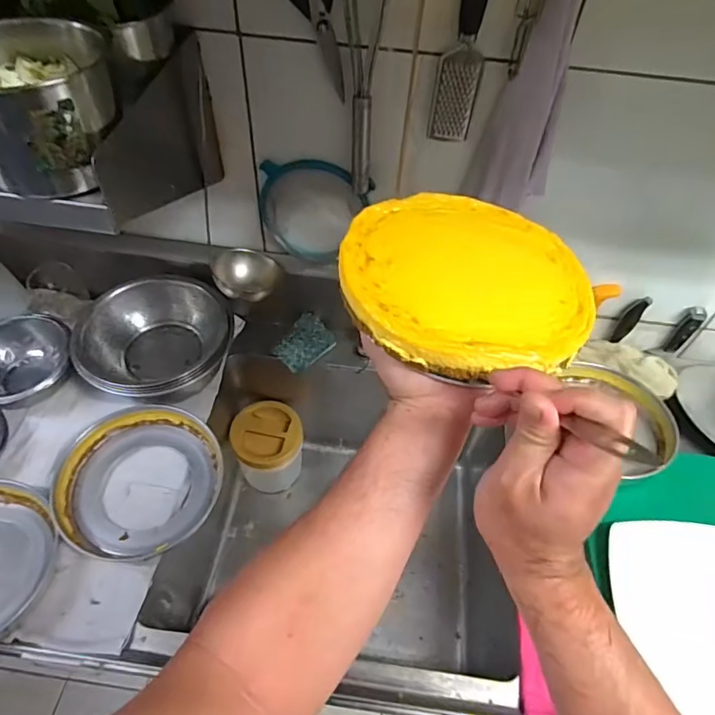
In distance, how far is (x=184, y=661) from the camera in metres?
0.31

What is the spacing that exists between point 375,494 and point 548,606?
0.422 ft

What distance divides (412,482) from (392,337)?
0.11m

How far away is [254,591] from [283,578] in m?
0.02

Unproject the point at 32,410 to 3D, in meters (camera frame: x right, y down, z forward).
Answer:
(-0.535, 0.088, 0.822)

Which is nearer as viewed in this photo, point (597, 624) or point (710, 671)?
point (597, 624)

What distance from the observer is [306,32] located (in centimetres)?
63.7

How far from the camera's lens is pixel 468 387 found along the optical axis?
377mm

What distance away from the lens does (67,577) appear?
0.68 meters

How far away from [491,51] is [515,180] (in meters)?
0.17

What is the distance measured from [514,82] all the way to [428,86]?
0.11 metres

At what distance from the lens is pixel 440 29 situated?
0.58 m

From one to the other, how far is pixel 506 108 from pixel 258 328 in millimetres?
600

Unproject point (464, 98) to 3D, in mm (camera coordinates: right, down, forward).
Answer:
(138, -332, 641)

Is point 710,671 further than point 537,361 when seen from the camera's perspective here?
Yes

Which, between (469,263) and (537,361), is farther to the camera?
(469,263)

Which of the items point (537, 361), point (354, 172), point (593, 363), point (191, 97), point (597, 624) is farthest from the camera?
point (593, 363)

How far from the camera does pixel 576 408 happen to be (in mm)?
291

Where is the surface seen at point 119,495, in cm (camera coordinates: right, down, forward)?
(-36.0, 20.8, 75.5)

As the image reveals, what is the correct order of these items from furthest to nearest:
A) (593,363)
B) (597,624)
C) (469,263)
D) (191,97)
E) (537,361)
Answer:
1. (593,363)
2. (191,97)
3. (469,263)
4. (537,361)
5. (597,624)

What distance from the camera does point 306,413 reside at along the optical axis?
111.4 cm

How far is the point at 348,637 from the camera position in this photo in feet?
1.14

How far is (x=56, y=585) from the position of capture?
26.42 inches
